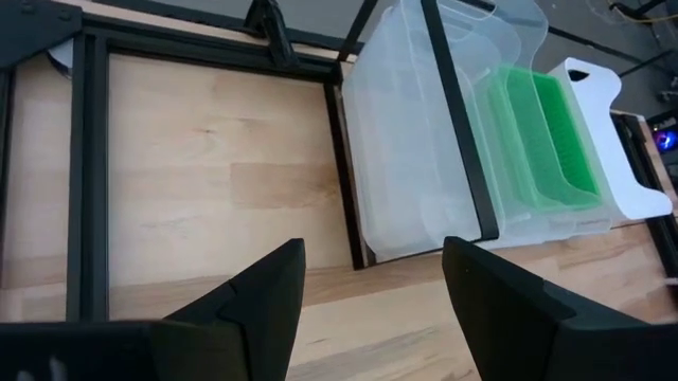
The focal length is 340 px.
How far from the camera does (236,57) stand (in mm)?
315

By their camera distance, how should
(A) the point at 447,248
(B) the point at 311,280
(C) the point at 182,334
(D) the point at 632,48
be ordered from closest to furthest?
(C) the point at 182,334 < (A) the point at 447,248 < (B) the point at 311,280 < (D) the point at 632,48

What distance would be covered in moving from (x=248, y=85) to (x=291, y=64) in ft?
0.151

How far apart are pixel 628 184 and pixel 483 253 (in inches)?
14.45

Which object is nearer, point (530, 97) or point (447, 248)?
point (447, 248)

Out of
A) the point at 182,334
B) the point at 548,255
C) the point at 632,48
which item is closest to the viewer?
the point at 182,334

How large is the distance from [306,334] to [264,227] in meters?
0.098

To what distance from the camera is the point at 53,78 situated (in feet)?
0.829

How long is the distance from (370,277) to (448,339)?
11.0 cm

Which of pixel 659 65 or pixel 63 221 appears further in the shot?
pixel 659 65

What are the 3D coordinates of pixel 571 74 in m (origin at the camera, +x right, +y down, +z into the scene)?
(0.271, -0.141, 0.401)

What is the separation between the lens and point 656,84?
10.542ft

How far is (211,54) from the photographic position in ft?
1.002

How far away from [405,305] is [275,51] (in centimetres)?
27.6

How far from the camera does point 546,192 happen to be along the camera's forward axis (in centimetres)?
28.8

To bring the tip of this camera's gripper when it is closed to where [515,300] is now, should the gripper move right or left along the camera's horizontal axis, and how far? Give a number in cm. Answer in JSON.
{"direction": "right", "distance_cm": 2.4}

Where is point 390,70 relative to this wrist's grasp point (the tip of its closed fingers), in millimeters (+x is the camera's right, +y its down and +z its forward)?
(25, -109, 140)

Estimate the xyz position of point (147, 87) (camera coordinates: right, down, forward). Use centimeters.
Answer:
(-16.2, -8.9, 28.3)

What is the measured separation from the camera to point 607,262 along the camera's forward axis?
54.2 centimetres

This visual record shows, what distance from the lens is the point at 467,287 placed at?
0.088 meters

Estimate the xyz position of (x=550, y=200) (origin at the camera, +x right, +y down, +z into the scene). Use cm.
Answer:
(17.4, 0.6, 28.4)

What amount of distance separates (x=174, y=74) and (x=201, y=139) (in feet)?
0.206

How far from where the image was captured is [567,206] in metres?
0.275

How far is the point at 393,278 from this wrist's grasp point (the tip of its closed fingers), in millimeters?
246

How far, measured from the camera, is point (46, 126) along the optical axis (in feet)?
0.795

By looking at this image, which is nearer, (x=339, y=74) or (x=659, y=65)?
(x=339, y=74)

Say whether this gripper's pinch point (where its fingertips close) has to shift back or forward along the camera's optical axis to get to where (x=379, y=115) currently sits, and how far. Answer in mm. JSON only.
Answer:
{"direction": "forward", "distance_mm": 153}
